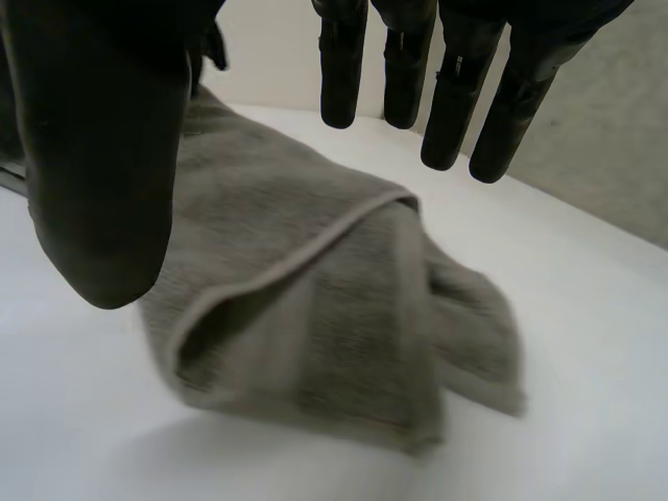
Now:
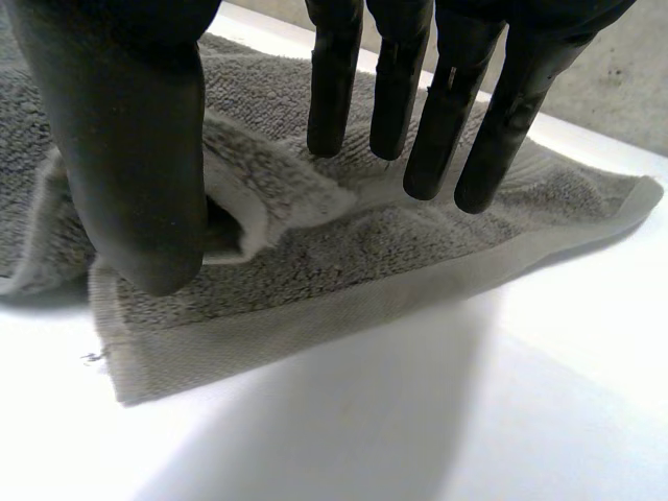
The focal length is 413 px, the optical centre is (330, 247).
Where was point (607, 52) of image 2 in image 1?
out of view
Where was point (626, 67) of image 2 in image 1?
out of view
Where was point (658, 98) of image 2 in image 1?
out of view
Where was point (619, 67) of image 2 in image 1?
out of view
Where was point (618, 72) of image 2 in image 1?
out of view
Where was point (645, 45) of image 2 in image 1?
out of view
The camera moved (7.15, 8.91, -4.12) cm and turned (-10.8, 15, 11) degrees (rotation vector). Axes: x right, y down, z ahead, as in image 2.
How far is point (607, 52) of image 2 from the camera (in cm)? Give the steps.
In image 1: out of view, so can't triangulate
Depth ≈ 54.1 cm
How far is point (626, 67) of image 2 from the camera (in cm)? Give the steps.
In image 1: out of view, so can't triangulate
Depth ≈ 53.5 cm
